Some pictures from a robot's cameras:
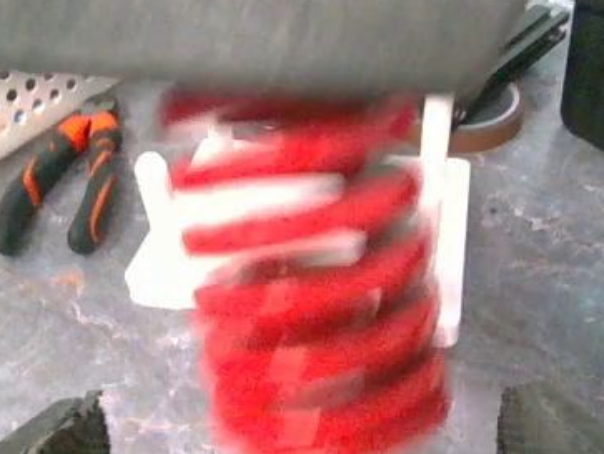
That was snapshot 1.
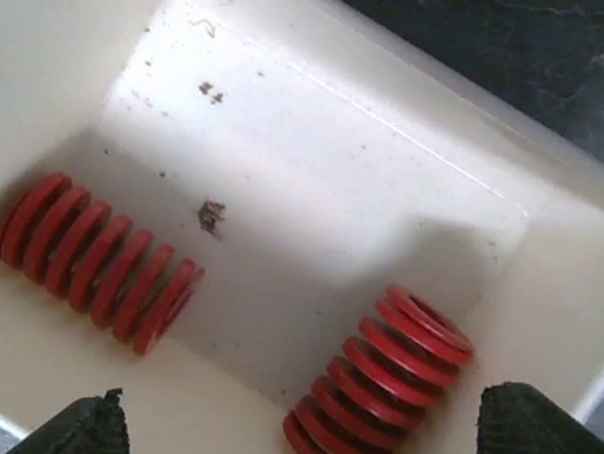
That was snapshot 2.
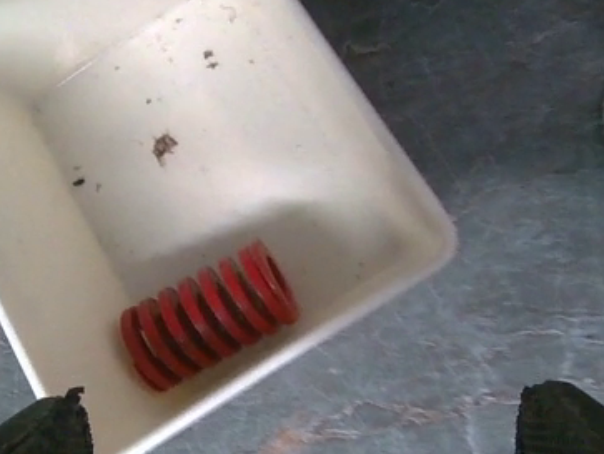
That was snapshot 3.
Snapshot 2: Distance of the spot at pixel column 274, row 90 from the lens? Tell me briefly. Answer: 186 mm or so.
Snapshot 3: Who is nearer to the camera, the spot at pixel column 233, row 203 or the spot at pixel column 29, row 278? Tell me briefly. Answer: I'd say the spot at pixel column 29, row 278.
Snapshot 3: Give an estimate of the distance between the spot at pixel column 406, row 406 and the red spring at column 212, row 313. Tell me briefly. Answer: About 72 mm, straight-line.
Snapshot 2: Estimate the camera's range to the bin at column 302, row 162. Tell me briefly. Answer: That's 189 mm.
